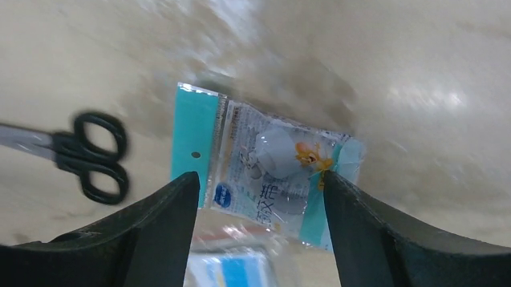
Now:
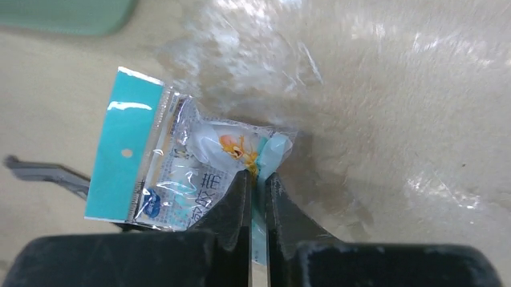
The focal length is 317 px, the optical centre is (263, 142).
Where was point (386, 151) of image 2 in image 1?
[356, 0]
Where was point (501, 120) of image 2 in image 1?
out of view
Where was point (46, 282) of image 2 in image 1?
on the gripper
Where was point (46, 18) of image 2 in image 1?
out of view
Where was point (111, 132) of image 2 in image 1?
moved
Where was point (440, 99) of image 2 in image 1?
out of view
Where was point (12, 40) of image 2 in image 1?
out of view
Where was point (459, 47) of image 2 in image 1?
out of view
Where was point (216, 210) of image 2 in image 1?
on the gripper
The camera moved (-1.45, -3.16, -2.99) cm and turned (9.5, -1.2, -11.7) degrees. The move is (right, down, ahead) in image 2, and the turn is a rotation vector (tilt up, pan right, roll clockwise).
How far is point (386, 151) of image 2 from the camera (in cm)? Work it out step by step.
Same point in image 1: (356, 0)
Lens distortion: small
Corrected for the turn = (356, 0) rotated by (-9.5, 1.2, 11.7) degrees = (379, 79)
Disparity in y = 79 − 151 = -72 px
Pixels from centre = 79 − 142 = -63 px
Depth = (focal length × move down − pixels from centre × move ahead) / disparity = (317 × (-3.16) − (-63) × (-2.99)) / (-72) = (-1001.72 − 188.37) / (-72) = -1190.09 / (-72) = 16.5 cm
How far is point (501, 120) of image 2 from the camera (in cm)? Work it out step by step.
Same point in image 1: out of view, so can't triangulate
Depth by eye ≈ 14.4 cm
